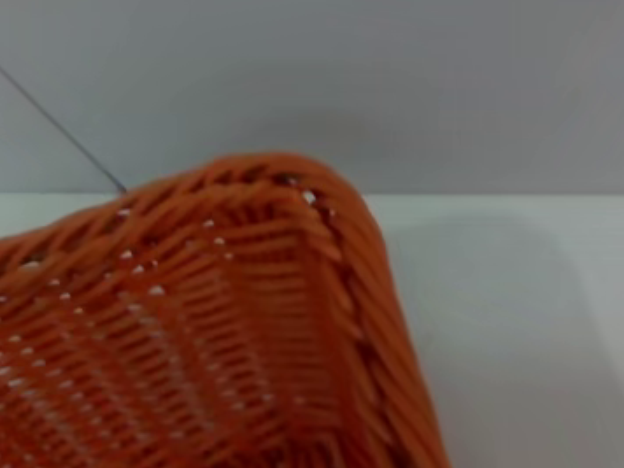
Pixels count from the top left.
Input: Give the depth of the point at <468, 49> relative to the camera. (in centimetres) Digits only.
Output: 26.2
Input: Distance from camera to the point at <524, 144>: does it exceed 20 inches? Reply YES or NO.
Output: NO
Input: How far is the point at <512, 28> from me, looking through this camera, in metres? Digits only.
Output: 0.251
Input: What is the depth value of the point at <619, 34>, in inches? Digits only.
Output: 9.6
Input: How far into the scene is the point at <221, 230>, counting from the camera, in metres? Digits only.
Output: 0.254
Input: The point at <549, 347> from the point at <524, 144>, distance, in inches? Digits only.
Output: 2.2
